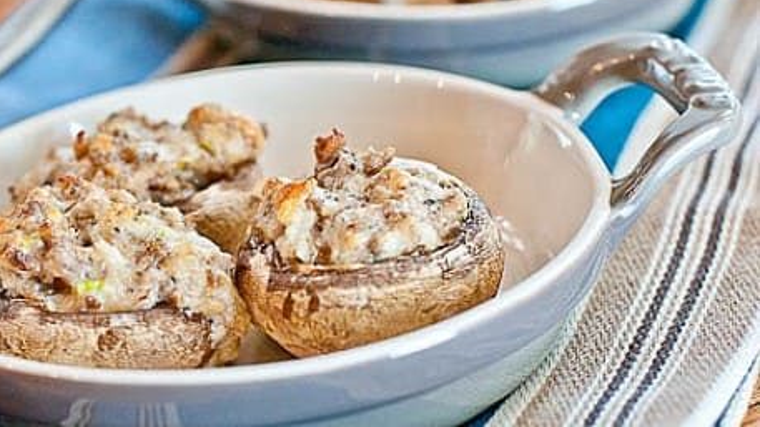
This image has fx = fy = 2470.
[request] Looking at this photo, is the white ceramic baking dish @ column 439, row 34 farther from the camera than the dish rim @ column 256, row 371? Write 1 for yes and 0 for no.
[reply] 1
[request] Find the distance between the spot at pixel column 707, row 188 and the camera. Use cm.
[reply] About 56.7 cm
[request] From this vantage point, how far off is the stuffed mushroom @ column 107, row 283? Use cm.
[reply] About 48.3 cm
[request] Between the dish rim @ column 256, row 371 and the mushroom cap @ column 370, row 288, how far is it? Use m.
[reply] About 0.034 m
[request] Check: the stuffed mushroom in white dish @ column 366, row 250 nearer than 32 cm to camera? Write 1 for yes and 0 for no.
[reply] 0
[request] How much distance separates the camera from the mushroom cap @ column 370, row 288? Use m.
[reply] About 0.475 m
